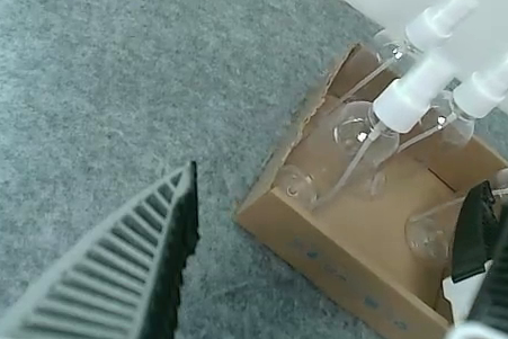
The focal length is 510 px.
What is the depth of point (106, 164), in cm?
31.0
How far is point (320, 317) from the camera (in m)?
0.325
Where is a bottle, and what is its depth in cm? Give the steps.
Position in the image: (340, 155)
Edge pixels: (340, 107), (397, 147)
Span in pixels = sqrt((397 - 340)^2 + (147 - 107)^2) = 70 px
Actual span: about 4.0 cm
Distance = focal length * actual span / span in pixels = 510 * 4.0 / 70 = 29.1 cm
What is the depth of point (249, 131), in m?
0.373
